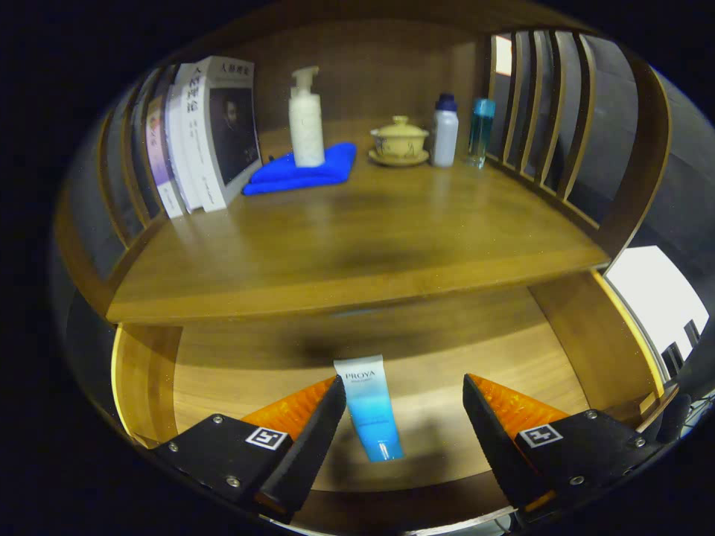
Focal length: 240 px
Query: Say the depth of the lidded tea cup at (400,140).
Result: 28.0 centimetres
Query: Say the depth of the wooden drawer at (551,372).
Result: 17.4 centimetres
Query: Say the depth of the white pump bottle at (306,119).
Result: 25.9 centimetres
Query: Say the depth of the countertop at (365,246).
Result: 18.7 centimetres
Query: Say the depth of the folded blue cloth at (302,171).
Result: 28.2 centimetres
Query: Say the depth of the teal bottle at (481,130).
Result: 28.8 centimetres
